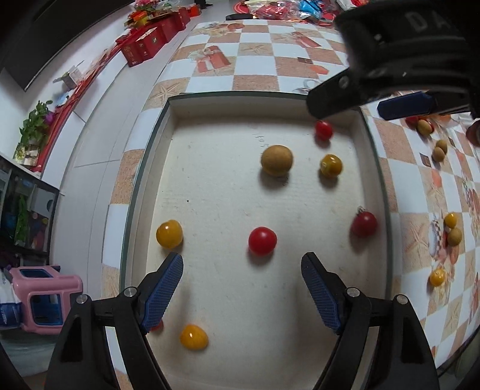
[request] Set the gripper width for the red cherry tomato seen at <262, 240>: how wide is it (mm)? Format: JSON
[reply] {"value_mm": 20}
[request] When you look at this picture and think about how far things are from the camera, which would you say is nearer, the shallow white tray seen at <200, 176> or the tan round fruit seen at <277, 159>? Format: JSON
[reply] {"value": "tan round fruit"}
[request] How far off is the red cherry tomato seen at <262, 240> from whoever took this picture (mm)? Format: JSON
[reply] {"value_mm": 128}
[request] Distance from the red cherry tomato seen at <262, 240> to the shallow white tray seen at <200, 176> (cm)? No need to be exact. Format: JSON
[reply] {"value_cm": 8}
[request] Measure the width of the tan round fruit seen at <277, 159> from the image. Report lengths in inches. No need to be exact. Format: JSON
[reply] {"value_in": 1}
